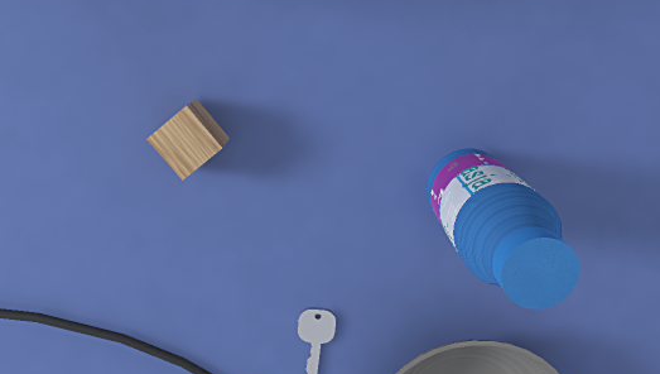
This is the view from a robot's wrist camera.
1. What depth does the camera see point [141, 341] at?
15.1 inches
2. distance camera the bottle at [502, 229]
10.1 inches
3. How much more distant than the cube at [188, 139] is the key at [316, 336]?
2.3 inches
